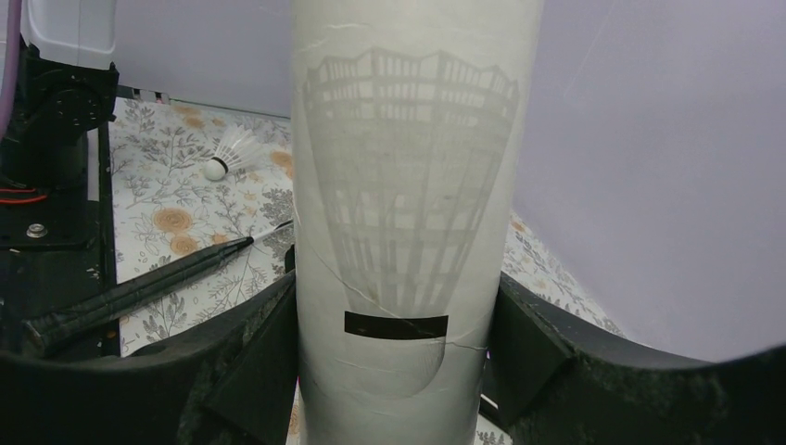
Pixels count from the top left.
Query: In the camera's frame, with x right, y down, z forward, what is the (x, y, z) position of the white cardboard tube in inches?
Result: [0.1, -1.3, 3.2]
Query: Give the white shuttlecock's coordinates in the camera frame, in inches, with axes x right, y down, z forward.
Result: [-8.4, -4.0, 21.2]
